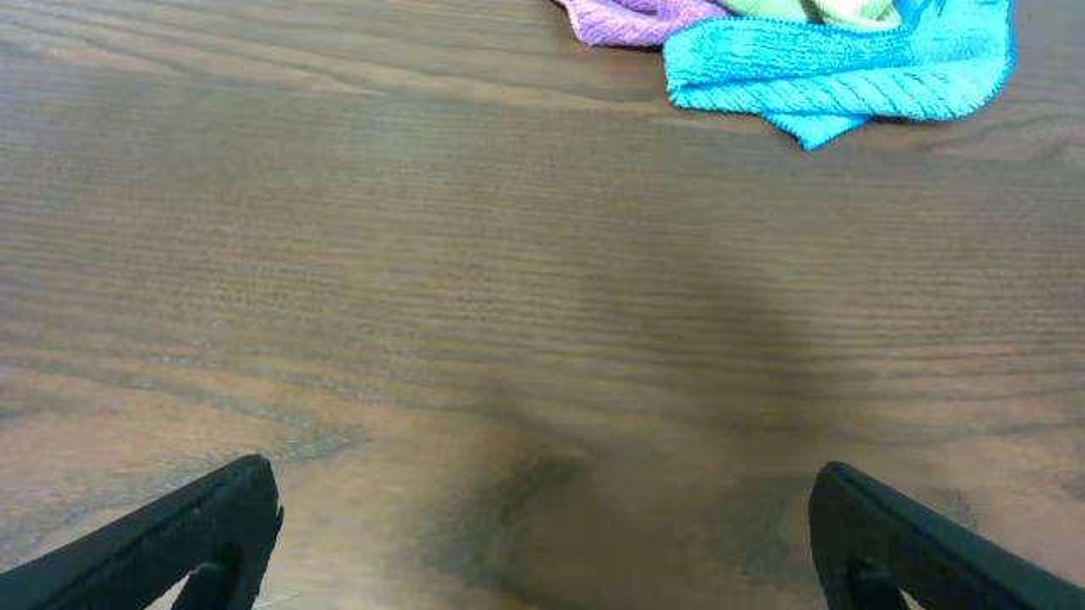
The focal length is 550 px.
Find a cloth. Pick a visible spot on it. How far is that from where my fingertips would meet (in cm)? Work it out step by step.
Where the fingertips would meet: at (536, 504), depth: about 9.5 cm
Cloth: at (819, 77), depth: about 28.0 cm
Ahead = object depth - fingertip depth = 28.0 - 9.5 = 18.5 cm
Right of the fingertips: about 14.5 cm
Down from the fingertips: about -15.1 cm
Distance = sqrt(ahead^2 + right^2 + down^2) = sqrt(18.5^2 + 14.5^2 + (-15.1)^2) = 27.9 cm
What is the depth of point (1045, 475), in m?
0.20
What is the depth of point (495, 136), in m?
0.27
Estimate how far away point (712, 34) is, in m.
0.27
